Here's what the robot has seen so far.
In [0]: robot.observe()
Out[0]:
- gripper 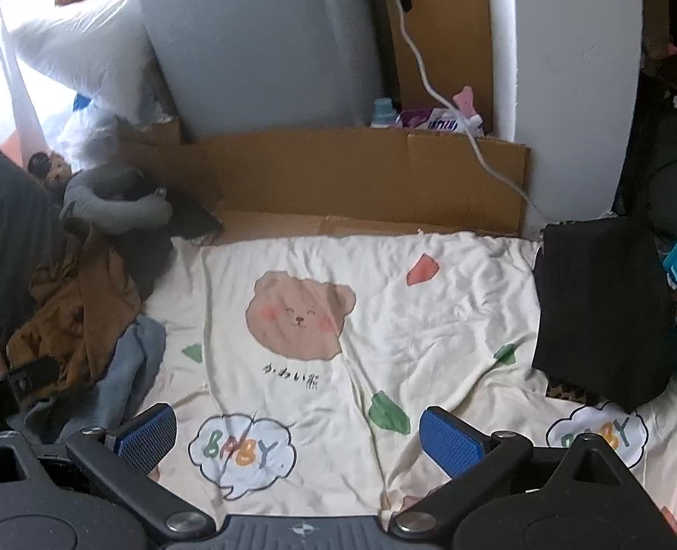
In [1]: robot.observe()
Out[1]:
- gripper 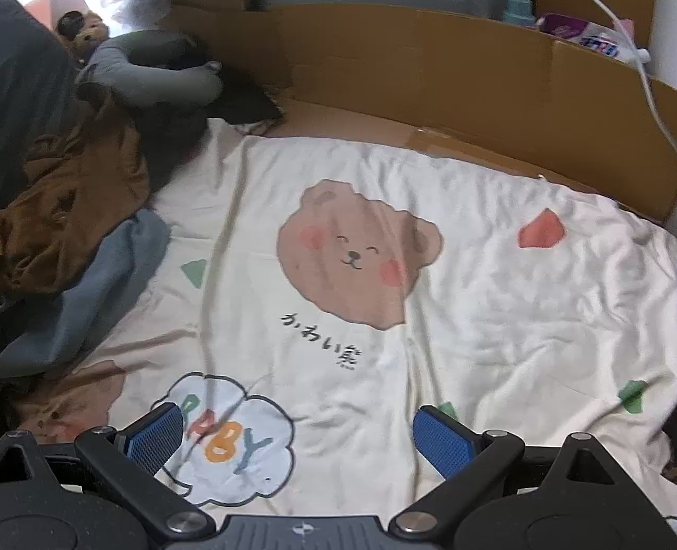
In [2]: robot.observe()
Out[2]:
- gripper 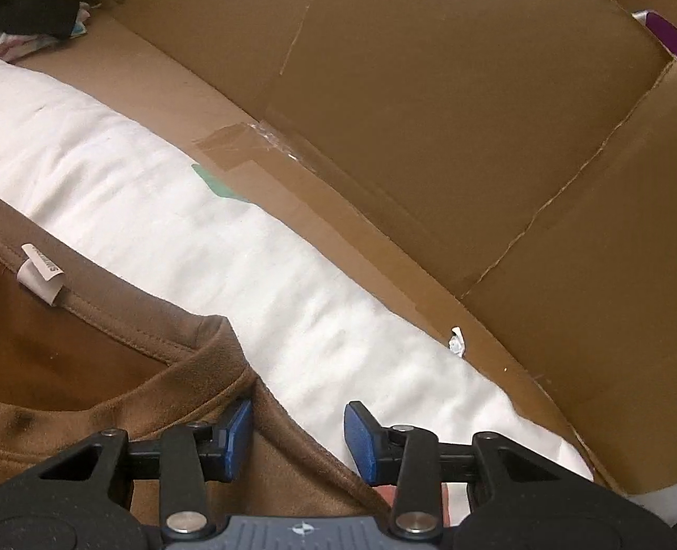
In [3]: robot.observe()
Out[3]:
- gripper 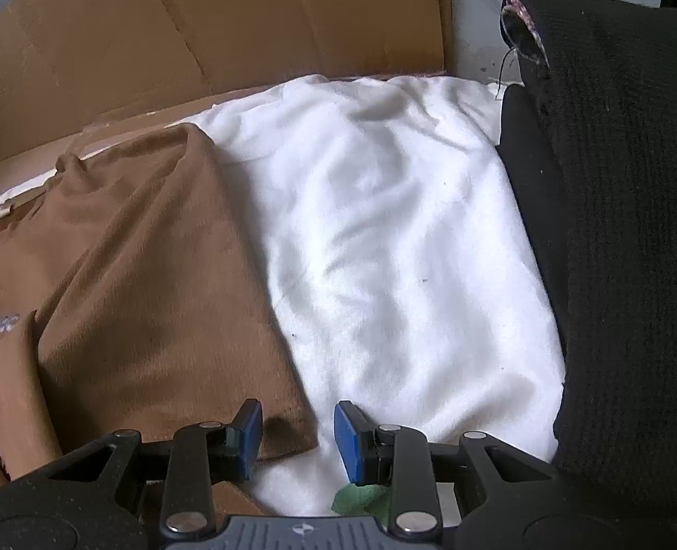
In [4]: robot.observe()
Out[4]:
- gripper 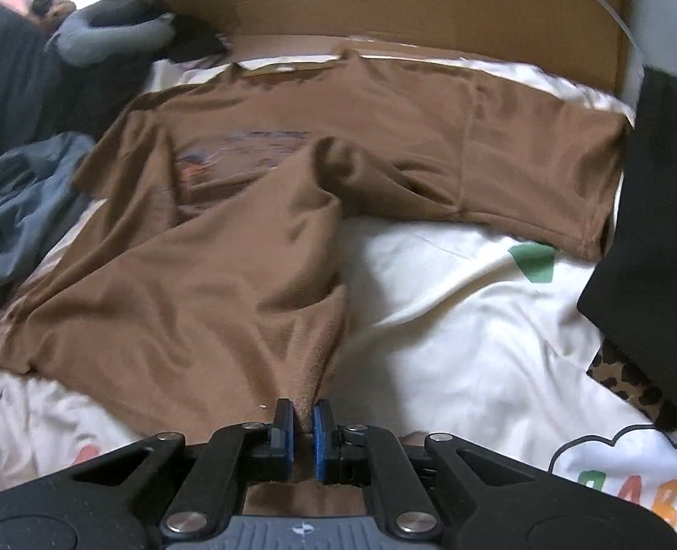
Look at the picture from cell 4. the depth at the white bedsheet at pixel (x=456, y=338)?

Roughly 10.8 in.

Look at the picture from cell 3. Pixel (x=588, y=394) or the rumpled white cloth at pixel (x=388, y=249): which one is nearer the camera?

Pixel (x=588, y=394).

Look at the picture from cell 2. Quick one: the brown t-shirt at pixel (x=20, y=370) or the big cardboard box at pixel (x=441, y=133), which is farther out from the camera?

The big cardboard box.

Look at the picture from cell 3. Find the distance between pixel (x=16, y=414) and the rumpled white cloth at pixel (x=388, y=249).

Roughly 7.9 in.

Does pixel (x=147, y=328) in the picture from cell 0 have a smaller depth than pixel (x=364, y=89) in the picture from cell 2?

Nope.

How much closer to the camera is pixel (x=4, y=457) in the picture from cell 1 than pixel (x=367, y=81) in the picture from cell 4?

15.5 in.

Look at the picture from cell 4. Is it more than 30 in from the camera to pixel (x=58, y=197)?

Nope.

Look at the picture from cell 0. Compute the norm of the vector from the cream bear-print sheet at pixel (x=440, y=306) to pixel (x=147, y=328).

Roughly 21.2 in.

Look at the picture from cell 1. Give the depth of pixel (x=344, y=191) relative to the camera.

Roughly 20.6 in.

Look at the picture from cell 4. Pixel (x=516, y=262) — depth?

Roughly 11.2 in.

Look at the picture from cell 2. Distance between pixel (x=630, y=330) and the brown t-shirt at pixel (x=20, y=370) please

Roughly 11.3 in.

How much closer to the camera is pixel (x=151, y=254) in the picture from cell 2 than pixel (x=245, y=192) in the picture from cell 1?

15.1 in.

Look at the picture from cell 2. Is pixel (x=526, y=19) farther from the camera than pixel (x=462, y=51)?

Nope.

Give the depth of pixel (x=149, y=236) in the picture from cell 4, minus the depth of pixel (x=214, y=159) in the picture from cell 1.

-6.5 in.

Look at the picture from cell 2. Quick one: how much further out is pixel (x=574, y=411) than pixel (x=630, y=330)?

Roughly 2.0 in.

